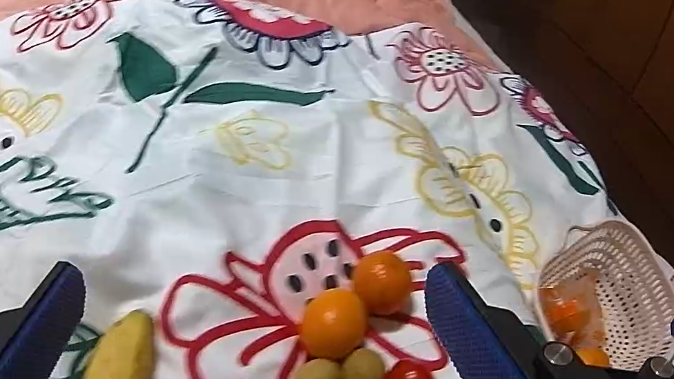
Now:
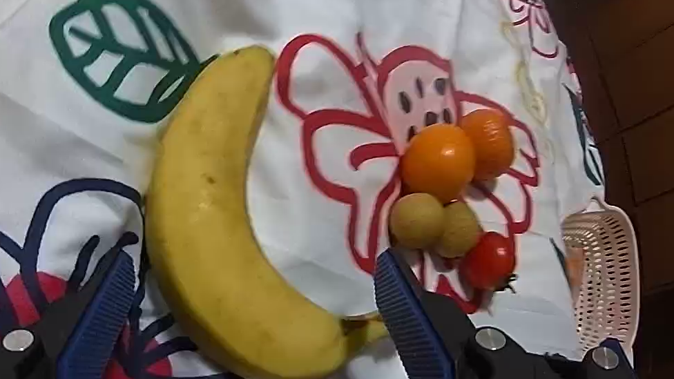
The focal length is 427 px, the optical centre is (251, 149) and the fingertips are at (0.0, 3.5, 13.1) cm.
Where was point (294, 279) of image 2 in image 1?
out of view
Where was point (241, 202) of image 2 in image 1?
out of view
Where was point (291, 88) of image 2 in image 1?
[174, 327]
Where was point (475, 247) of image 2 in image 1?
out of view
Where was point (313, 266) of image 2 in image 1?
out of view
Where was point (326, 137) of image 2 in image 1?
[211, 352]
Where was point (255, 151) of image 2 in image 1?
out of view
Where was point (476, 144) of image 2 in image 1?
[364, 294]
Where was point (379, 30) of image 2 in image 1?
[256, 233]
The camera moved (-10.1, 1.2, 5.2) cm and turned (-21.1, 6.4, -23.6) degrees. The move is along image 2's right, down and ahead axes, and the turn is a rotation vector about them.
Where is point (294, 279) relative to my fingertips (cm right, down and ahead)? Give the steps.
Same point in image 1: out of view, so can't triangulate
Depth by eye: about 13.7 cm
Right of the camera = (x - centre x) * depth / focal length = (294 - 251) * 13.7 / 427 = 1.4 cm
Down from the camera = (y - centre y) * depth / focal length = (279 - 149) * 13.7 / 427 = 4.2 cm
Offset = (right, down, depth) - fingertips = (1.4, 4.2, 13.7) - (0.0, 3.5, 13.1) = (1.4, 0.7, 0.6) cm
Between the fingers? yes
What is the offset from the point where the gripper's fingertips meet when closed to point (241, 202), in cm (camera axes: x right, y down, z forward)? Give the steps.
Same point in image 1: out of view, so can't triangulate
Depth by eye: about 12.4 cm
Right of the camera = (x - centre x) * depth / focal length = (241 - 251) * 12.4 / 427 = -0.3 cm
Down from the camera = (y - centre y) * depth / focal length = (202 - 149) * 12.4 / 427 = 1.5 cm
Offset = (right, down, depth) - fingertips = (-0.3, 1.5, 12.4) - (0.0, 3.5, 13.1) = (-0.3, -2.0, -0.7) cm
Between the fingers? no
